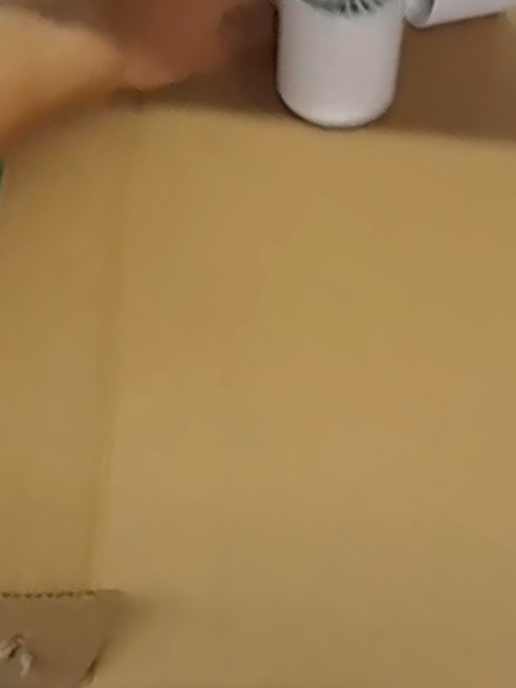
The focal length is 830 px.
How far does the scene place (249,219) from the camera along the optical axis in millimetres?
396

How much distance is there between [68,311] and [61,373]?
1.11 inches

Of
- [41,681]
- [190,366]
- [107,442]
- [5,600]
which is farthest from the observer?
[190,366]

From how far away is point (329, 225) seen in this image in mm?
403

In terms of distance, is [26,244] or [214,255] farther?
[214,255]

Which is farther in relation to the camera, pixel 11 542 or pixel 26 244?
pixel 26 244

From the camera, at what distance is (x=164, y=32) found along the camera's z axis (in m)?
0.368

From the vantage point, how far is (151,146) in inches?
15.16

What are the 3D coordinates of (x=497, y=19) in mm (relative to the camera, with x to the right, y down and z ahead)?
(126, -170, 436)

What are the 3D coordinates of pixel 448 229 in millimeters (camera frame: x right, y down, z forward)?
(92, -56, 401)

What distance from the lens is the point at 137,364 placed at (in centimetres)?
34.8

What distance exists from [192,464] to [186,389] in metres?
0.034

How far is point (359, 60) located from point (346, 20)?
0.067 ft

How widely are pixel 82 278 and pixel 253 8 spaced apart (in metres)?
0.149

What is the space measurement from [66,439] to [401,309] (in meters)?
0.169

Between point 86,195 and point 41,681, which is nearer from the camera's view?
point 41,681

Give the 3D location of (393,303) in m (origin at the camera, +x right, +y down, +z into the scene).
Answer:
(0.064, -0.019, 0.395)

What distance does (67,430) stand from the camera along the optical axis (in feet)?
1.049

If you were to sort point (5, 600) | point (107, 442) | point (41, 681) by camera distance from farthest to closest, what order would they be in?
point (107, 442)
point (41, 681)
point (5, 600)

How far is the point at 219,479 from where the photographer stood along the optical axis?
0.338 m

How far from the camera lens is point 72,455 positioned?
0.316 meters

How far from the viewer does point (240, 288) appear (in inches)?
15.02

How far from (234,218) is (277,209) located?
2.2cm
